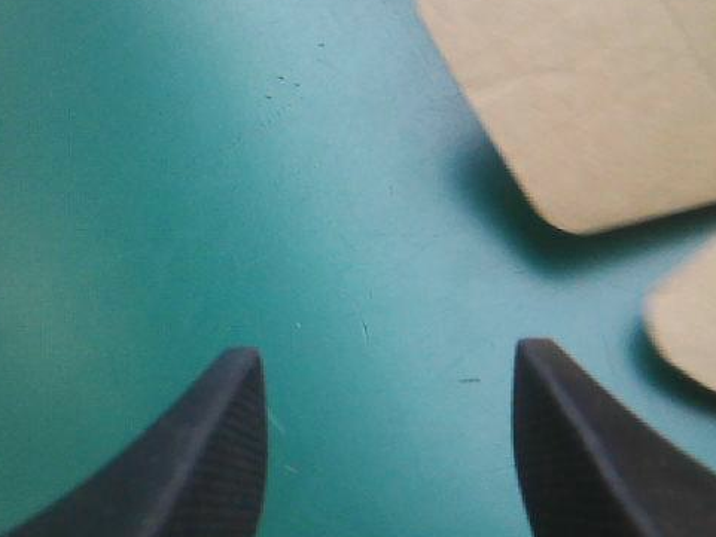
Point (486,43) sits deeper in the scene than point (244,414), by 0.183 m.
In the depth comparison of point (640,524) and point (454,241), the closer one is point (640,524).
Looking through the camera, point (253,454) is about 0.114 m away.
